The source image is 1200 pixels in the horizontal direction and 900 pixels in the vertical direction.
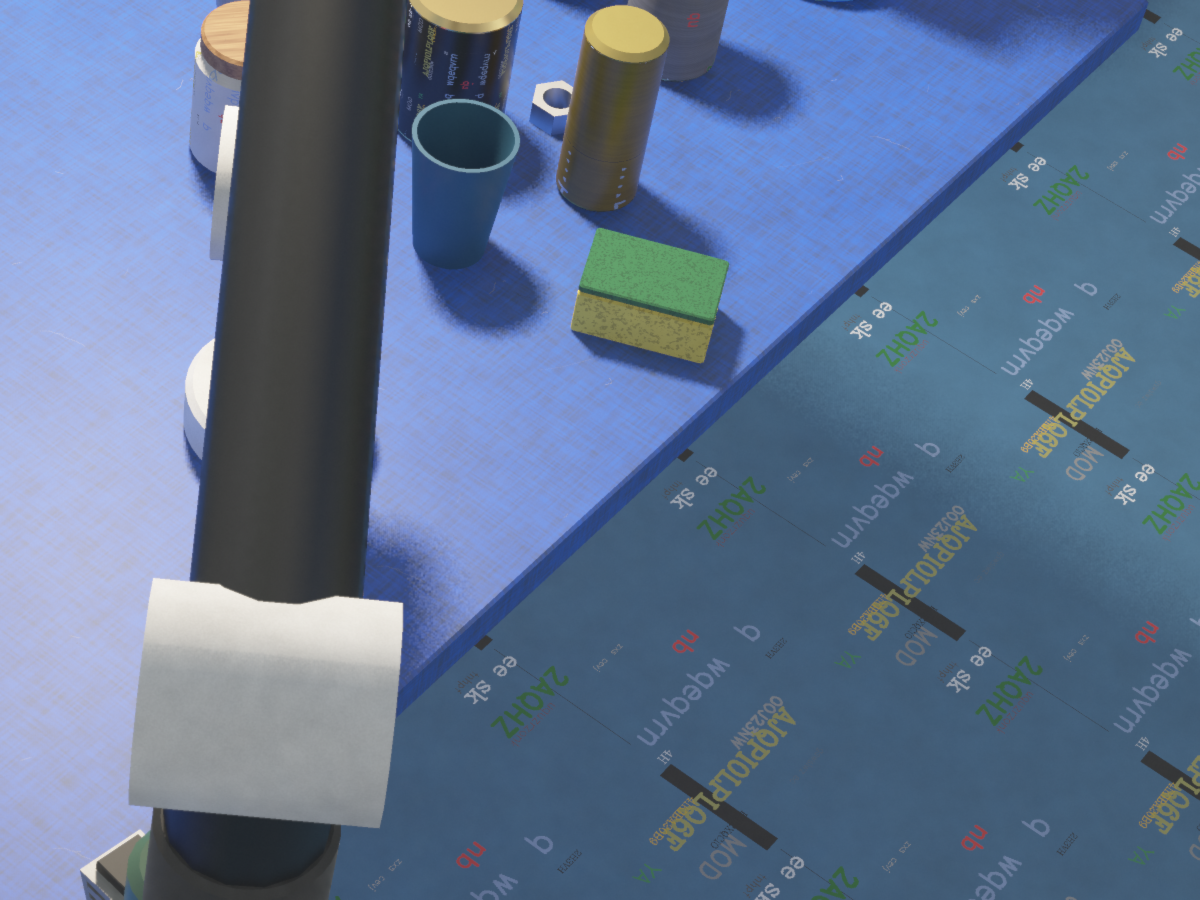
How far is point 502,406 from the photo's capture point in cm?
176.6

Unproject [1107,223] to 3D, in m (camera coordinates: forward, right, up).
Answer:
(3.338, 0.576, 0.257)

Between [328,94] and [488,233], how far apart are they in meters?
0.680

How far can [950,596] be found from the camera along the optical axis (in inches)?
115.14

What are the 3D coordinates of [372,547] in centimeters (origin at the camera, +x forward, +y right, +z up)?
(167.7, -13.0, -5.6)

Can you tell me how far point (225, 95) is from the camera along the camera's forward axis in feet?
5.925

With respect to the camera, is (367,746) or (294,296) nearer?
(367,746)

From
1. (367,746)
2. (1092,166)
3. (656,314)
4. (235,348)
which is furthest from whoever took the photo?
(1092,166)

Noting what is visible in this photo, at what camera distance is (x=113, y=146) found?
6.120 feet

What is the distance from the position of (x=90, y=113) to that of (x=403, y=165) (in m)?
0.203

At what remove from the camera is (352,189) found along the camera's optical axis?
1.137 metres

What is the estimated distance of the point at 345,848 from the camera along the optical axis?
2.616 metres

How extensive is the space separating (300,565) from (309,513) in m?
0.021

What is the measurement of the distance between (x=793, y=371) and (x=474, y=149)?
1310 mm

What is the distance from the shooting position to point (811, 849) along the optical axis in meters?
2.692

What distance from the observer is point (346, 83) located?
1154 mm

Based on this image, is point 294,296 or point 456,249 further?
point 456,249
